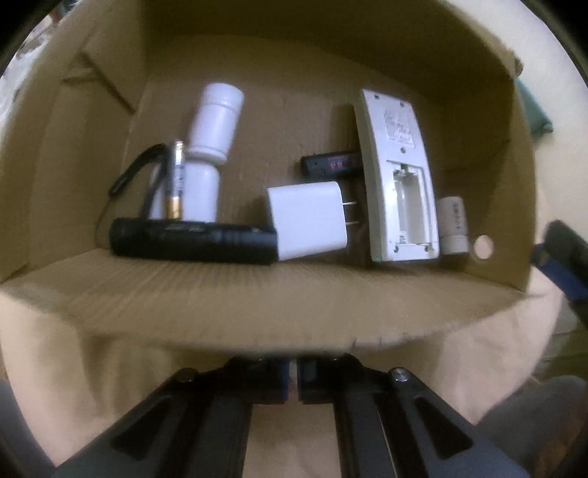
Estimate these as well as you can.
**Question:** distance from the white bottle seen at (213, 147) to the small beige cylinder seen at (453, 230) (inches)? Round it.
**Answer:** 7 inches

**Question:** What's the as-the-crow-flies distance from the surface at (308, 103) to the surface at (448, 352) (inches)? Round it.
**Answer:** 10 inches

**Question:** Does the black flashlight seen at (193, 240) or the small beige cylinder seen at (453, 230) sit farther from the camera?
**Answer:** the small beige cylinder

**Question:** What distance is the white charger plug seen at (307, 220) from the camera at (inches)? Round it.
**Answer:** 5 inches

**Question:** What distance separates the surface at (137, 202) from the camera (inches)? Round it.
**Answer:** 4 inches

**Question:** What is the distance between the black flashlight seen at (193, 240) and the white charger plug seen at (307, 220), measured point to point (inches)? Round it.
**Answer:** 2 inches

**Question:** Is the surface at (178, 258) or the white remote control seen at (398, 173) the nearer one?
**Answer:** the surface at (178, 258)

